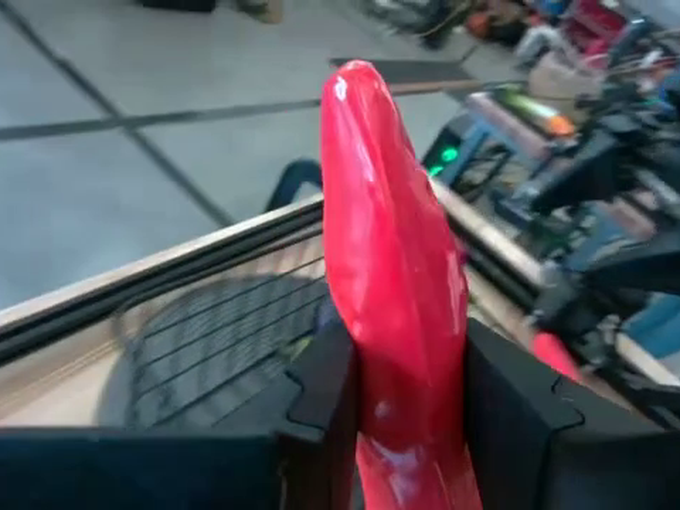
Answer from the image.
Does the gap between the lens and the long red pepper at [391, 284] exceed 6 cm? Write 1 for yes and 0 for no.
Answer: 1
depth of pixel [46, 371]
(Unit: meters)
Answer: It's roughly 0.35 m from the lens.
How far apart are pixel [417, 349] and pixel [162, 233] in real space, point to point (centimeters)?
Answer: Close to 179 cm.
